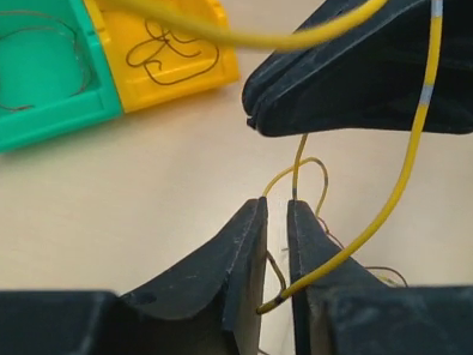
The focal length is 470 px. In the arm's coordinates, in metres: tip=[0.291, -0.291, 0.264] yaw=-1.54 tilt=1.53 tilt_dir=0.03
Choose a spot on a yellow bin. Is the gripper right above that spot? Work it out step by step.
Yellow bin: at (173, 72)
Going straight down, the gripper lands at: (275, 208)
Gap right in the picture ≈ -0.091 m
Gap up in the picture ≈ 0.260 m
Picture right, in the arm's axes = (cos(yaw), sin(yaw)) = (cos(-1.54), sin(-1.54)) = (0.031, -1.000)
Picture up, in the arm's axes = (-sin(yaw), cos(yaw)) = (1.000, 0.031)
Move = gap right × picture right + gap up × picture up = -0.091 × (0.031, -1.000) + 0.260 × (1.000, 0.031) = (0.257, 0.099) m
Goal = tip + move = (0.291, -0.291) + (0.257, 0.099) = (0.548, -0.192) m
Distance to move = √(0.257² + 0.099²) = 0.275 m
Lined up (within 0.02 m)? 0.275 ≥ 0.02, so no
